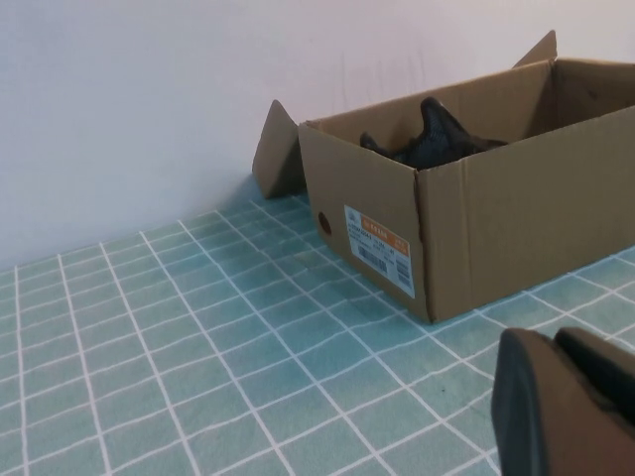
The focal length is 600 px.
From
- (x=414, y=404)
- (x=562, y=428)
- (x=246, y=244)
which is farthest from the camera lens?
(x=246, y=244)

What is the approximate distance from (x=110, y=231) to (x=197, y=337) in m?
0.295

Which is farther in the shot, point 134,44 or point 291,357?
point 134,44

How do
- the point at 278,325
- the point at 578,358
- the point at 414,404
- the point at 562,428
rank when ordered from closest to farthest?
the point at 562,428, the point at 578,358, the point at 414,404, the point at 278,325

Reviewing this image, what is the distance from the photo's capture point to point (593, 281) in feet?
1.571

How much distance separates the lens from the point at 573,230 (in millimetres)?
500

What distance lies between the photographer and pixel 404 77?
811mm

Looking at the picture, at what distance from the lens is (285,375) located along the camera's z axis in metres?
0.437

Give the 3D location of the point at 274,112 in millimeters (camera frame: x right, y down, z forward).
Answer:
(-44, -149, 669)

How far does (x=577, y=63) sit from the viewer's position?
64.9cm

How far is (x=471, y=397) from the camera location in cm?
38.3

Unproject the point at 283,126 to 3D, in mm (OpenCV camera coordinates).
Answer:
(-33, -131, 652)

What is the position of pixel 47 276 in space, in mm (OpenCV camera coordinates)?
(-302, 34, 684)

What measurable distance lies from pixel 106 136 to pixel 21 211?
0.130 m

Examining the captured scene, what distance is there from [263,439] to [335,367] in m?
0.080

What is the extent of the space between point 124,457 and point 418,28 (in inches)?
25.13

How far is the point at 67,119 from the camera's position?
0.676m

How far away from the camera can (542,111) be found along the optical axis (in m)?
0.694

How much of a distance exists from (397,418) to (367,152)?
0.658 feet

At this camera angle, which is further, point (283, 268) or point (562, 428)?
point (283, 268)

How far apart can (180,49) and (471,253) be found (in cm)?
42.8

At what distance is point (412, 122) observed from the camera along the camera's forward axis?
628 millimetres

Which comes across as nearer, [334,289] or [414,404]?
[414,404]
